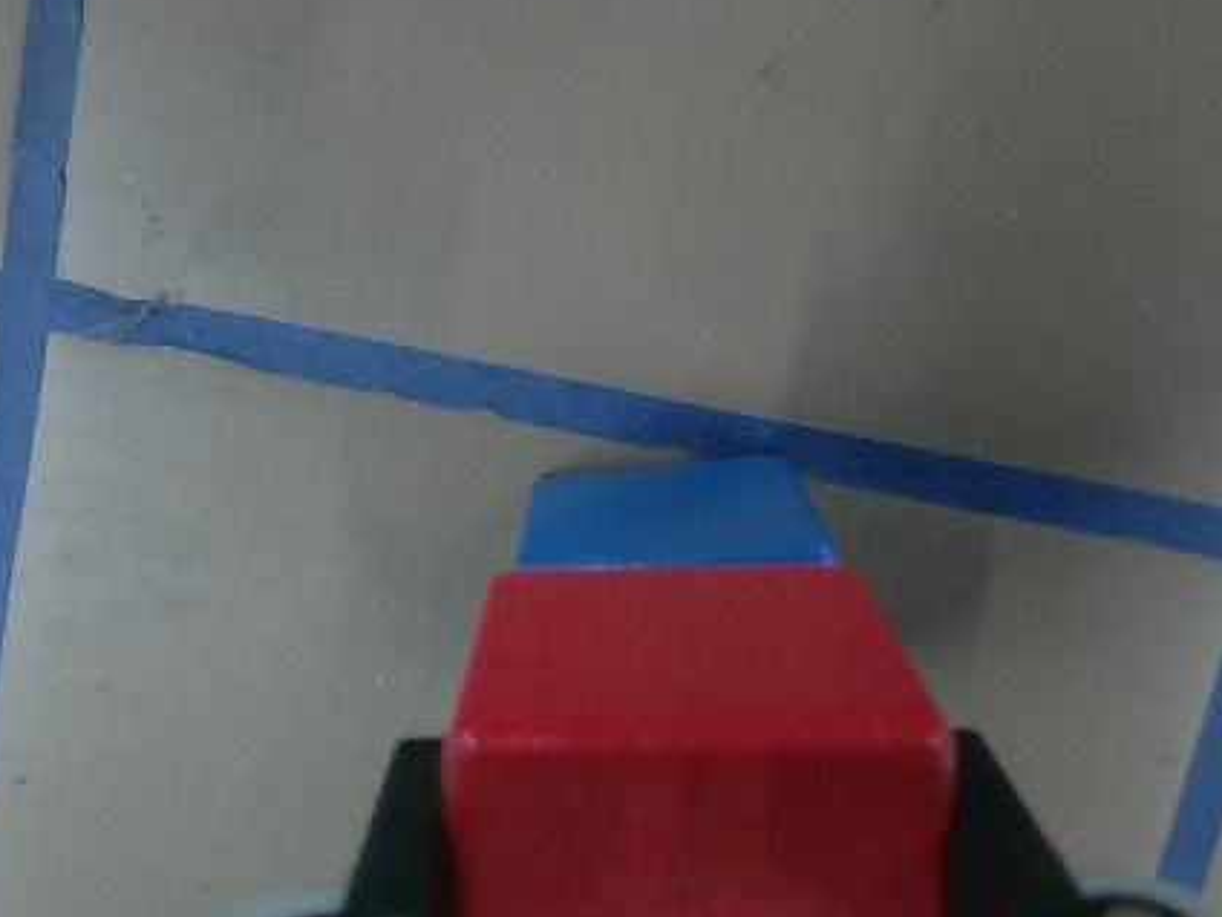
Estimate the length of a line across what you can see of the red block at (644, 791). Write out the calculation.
Actual size ≈ 4.8 cm
Opposite edges: (445, 791), (952, 791)
Size in pixels = 952 − 445 = 507 px
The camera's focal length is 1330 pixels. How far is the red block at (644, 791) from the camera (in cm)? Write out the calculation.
Depth = focal length × actual size / size in pixels = 1330 × 4.8 / 507 = 12.6 cm
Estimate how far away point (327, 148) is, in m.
0.238
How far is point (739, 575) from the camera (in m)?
0.166
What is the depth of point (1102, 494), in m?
0.248
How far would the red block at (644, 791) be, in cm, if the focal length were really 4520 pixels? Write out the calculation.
Depth = focal length × actual size / size in pixels = 4520 × 4.8 / 507 = 42.8 cm
